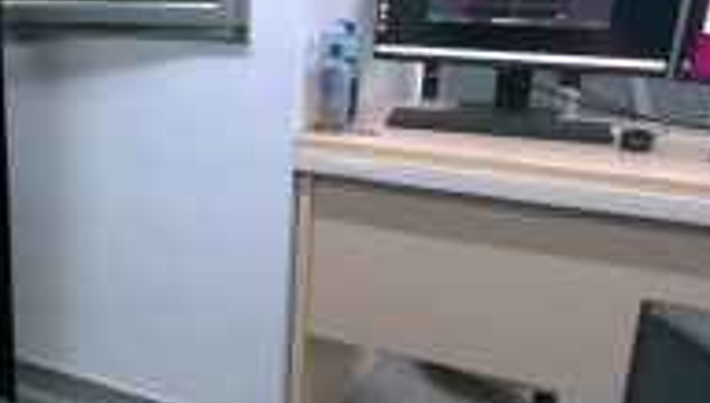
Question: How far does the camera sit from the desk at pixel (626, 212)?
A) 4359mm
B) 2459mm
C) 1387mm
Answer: C

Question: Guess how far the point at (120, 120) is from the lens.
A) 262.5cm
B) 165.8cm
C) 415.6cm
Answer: B

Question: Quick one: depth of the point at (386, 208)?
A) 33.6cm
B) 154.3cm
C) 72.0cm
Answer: B

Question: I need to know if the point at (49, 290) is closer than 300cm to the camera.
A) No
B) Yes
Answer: B

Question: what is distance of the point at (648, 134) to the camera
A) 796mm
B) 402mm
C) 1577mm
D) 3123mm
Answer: C

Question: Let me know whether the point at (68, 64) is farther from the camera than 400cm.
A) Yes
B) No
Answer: B

